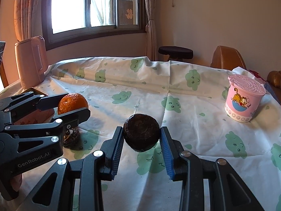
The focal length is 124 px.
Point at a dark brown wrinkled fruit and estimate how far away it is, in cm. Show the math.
Pixel: (141, 132)
Endpoints: (128, 118), (154, 145)
Size in the image = sqrt((154 - 128)^2 + (145 - 118)^2) = 37 px
Actual size: about 3.6 cm
Distance = focal length * actual size / size in the image = 124 * 3.6 / 37 = 12.1 cm
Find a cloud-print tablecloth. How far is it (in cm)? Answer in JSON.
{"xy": [179, 84], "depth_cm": 32.5}
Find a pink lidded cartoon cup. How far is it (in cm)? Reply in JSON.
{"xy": [244, 99], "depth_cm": 18.9}
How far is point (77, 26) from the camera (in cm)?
118.3
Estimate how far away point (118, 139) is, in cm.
9.9
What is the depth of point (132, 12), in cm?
190.9
